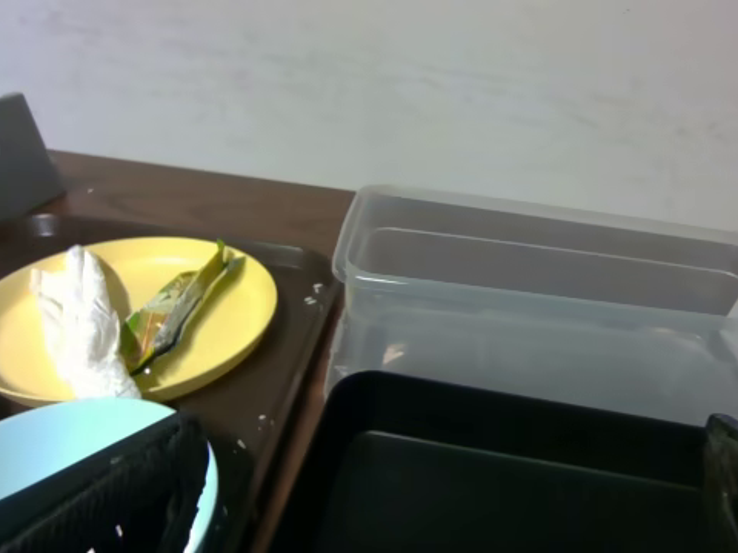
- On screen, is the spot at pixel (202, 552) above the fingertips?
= no
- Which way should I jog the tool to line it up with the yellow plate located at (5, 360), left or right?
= left
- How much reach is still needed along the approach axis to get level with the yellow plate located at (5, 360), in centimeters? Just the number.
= 17.7
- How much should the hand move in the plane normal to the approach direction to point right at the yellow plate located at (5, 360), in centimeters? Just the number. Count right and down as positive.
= (-26.8, 10.1)
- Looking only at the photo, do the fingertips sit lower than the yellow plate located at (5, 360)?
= yes
